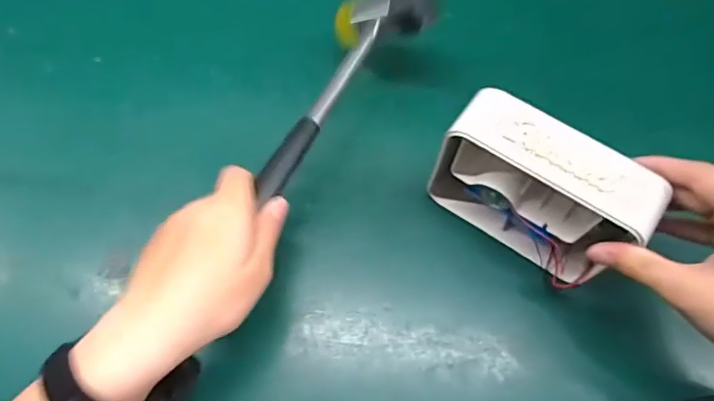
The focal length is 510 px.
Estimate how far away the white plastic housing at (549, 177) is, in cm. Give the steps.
Edge pixels: (452, 123), (648, 244)
True span ≈ 15.0 cm
Apparent span = √((648 - 452)² + (244 - 123)²) = 230 px
Depth = focal length · true span / apparent span = 510 · 15.0 / 230 = 33.3 cm
